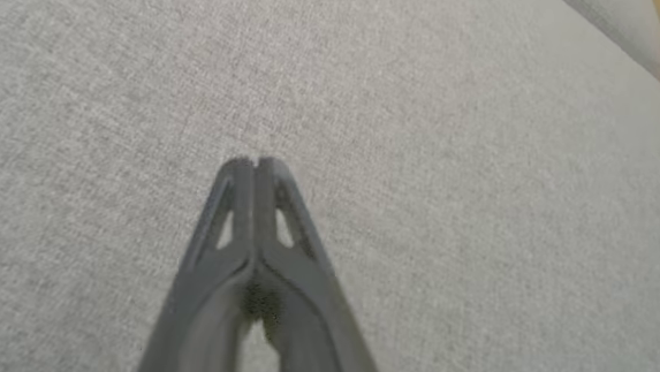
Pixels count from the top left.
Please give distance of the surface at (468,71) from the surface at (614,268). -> 10.5 cm
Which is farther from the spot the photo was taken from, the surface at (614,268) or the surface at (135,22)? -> I think the surface at (614,268).
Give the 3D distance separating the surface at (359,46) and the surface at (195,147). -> Around 9.3 cm, point to point.
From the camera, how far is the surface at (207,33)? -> 17.6 cm, roughly.
